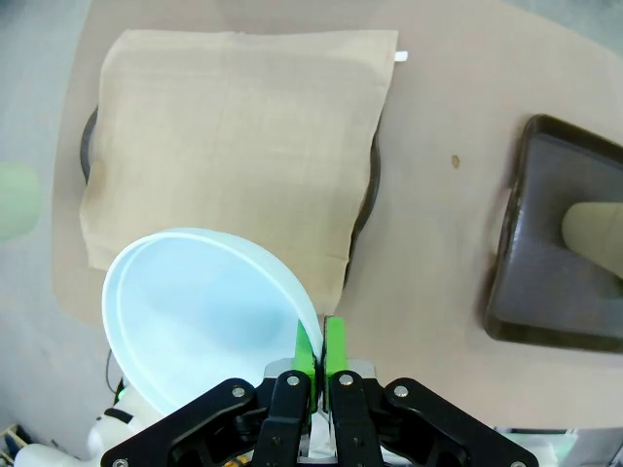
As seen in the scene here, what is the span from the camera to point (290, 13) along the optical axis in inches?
15.31

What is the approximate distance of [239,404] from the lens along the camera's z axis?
0.095m

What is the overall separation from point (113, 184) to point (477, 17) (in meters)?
0.547

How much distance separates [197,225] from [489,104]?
0.402m

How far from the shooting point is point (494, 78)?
36.6 cm

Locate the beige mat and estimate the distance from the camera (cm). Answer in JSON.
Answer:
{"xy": [234, 147], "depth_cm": 42.3}

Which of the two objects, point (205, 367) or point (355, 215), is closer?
point (205, 367)

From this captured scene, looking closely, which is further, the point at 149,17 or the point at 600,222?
the point at 149,17

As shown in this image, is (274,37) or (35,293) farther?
(35,293)

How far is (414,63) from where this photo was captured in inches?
14.96

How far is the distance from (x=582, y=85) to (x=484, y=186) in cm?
21.9

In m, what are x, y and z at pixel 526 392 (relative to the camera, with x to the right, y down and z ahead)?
(0.319, 0.228, 0.427)

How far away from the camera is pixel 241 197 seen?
1.412 ft

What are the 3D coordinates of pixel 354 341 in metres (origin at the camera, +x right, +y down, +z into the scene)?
(0.055, 0.134, 0.450)

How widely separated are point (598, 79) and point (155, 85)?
0.620 m

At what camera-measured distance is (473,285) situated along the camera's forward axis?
0.415 metres

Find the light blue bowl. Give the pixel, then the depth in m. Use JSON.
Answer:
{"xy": [199, 311], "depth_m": 0.167}

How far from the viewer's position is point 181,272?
156mm

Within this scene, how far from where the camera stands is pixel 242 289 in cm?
15.9
